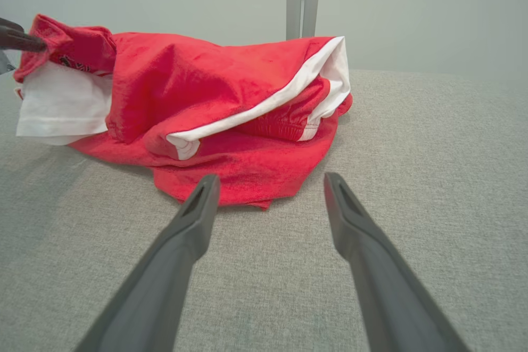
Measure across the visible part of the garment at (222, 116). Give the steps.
Physical span ≈ 31.2 cm
Endpoints: (23, 101), (337, 125)
Span in the image = √((337 − 23)² + (125 − 101)²) = 315 px
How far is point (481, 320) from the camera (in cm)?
16.7
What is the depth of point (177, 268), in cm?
7.0
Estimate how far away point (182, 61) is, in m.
0.215
